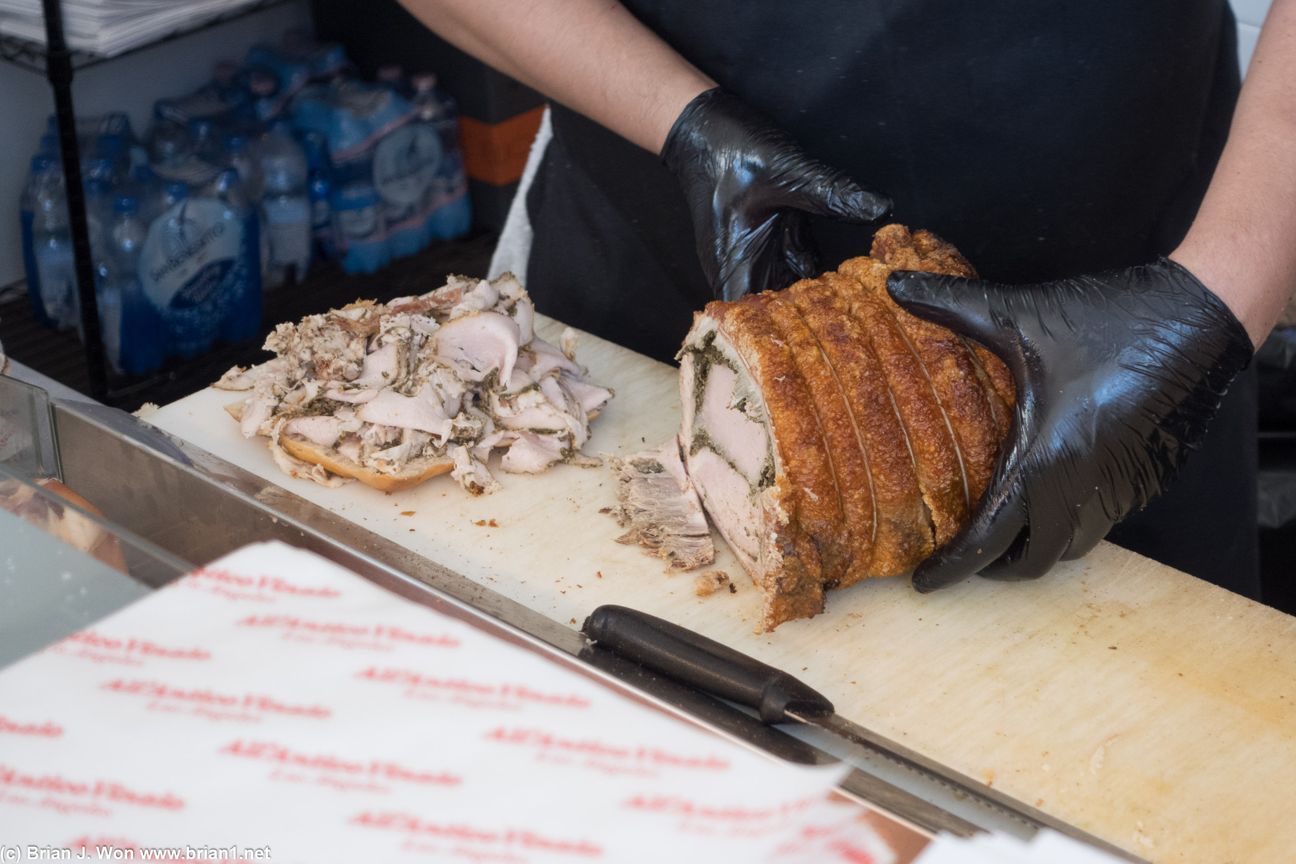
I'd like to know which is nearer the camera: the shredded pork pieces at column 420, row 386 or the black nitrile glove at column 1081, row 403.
black nitrile glove
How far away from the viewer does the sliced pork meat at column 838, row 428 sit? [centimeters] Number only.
78.9
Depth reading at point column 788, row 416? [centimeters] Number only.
78.8
